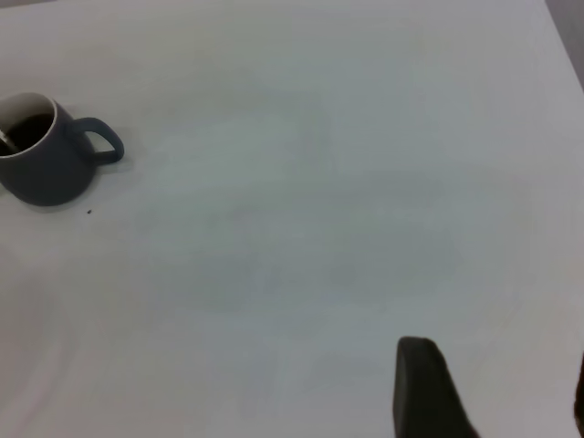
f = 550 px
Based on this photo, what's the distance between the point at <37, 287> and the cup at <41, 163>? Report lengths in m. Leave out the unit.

0.115

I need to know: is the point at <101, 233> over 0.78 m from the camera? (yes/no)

no

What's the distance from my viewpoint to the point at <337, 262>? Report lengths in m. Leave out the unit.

0.512

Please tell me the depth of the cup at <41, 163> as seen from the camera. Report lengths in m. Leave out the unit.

0.512

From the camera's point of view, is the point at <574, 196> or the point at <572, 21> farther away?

point at <572, 21>

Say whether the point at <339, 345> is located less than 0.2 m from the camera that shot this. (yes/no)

no

